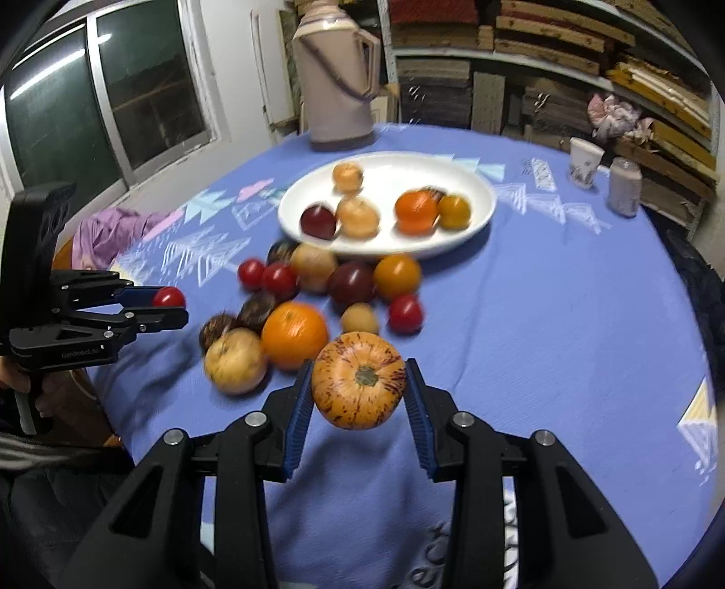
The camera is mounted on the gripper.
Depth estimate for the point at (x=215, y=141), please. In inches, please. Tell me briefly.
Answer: The camera sees the point at (x=215, y=141) at a depth of 48.6 in.
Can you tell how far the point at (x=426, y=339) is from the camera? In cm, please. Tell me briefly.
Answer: From the lens, the point at (x=426, y=339) is about 20.1 cm away.
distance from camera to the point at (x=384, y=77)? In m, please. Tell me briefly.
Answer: From the viewpoint of this photo, the point at (x=384, y=77) is 1.180 m away.
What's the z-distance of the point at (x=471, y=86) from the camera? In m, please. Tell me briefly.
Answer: The camera sees the point at (x=471, y=86) at a depth of 1.009 m.
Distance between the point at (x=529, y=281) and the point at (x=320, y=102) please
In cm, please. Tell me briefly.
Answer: distance from the point at (x=529, y=281) to the point at (x=320, y=102) is roughly 54.0 cm
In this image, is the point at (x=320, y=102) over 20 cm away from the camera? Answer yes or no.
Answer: Yes
